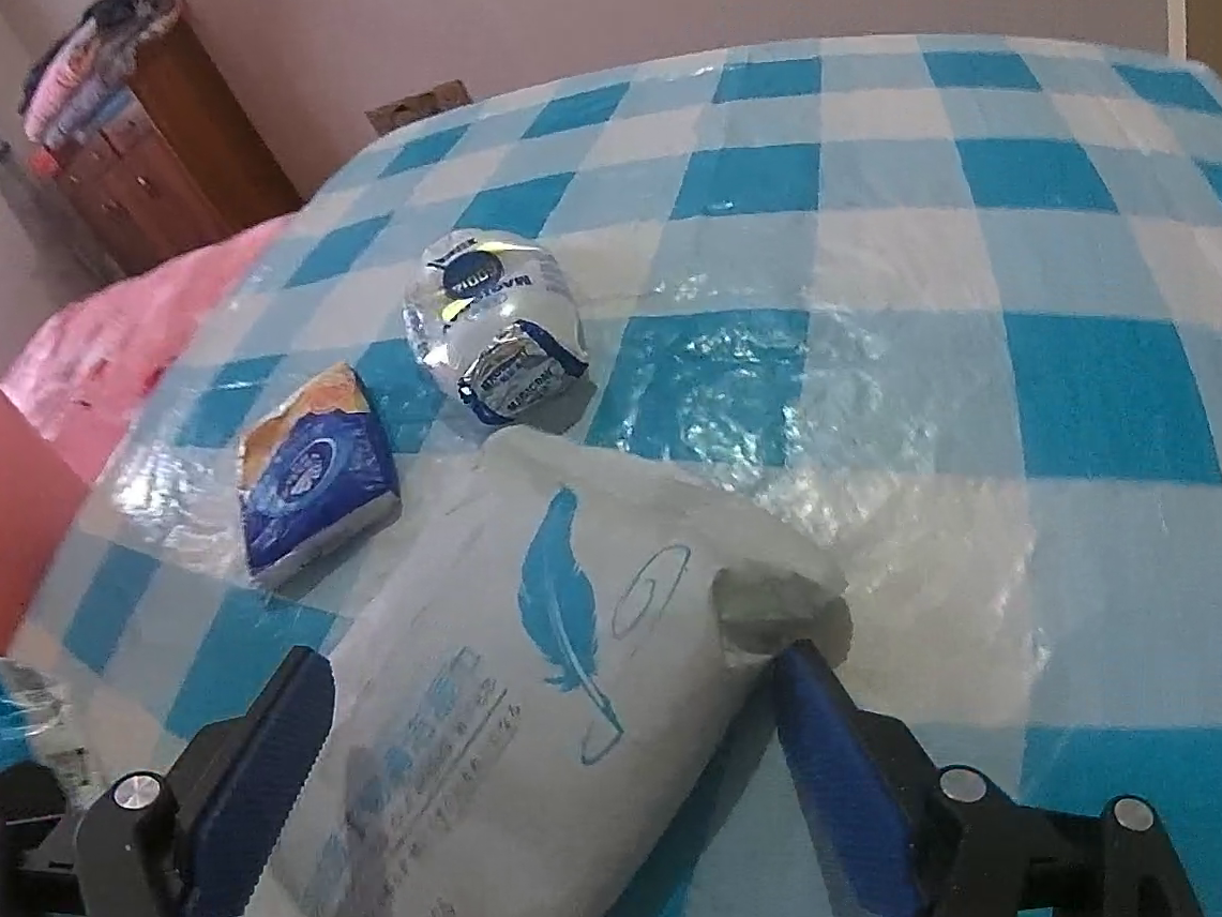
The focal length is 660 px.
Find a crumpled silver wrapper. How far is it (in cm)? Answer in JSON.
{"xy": [497, 318], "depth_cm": 18.7}
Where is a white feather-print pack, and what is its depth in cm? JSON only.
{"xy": [513, 736], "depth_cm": 10.9}
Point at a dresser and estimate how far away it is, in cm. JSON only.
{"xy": [170, 147], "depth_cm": 152.0}
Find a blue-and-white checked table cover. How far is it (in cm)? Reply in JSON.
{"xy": [1038, 286], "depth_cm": 14.8}
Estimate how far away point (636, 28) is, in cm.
115.7
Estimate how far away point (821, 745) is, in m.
0.09
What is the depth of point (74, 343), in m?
0.96
